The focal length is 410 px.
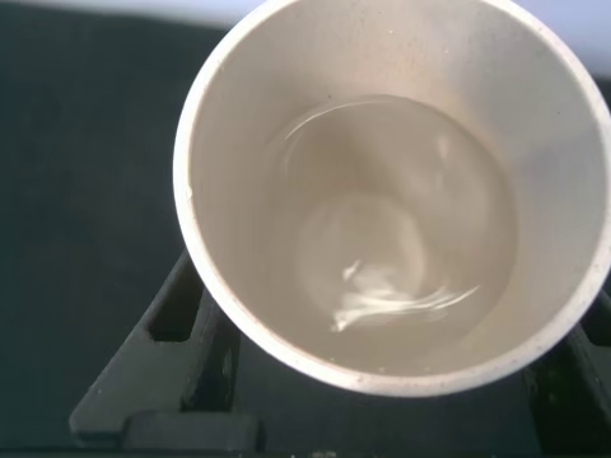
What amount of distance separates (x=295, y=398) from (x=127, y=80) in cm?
18.6

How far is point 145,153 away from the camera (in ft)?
0.715

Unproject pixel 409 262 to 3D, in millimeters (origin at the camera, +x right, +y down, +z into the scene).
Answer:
(31, 10, 122)

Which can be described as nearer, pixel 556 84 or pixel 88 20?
pixel 556 84

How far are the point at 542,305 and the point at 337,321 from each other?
58 mm

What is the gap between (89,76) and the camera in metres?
0.235

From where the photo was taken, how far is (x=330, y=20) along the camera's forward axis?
0.095m

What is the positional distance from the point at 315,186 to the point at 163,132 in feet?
0.410

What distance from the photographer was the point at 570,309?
6.6cm

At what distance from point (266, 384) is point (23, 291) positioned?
0.120 meters

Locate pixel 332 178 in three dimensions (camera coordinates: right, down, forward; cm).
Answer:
(0.9, -1.6, 12.9)

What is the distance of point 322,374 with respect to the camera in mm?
62

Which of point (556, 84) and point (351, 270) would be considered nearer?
point (556, 84)

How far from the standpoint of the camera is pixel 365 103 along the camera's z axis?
11.9 centimetres

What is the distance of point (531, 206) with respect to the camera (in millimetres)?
96

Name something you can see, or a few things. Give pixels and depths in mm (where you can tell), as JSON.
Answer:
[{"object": "water", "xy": [385, 249]}, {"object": "beige cup", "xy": [397, 191], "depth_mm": 127}]

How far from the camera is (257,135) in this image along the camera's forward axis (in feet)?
0.356

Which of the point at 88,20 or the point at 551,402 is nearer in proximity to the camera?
the point at 551,402
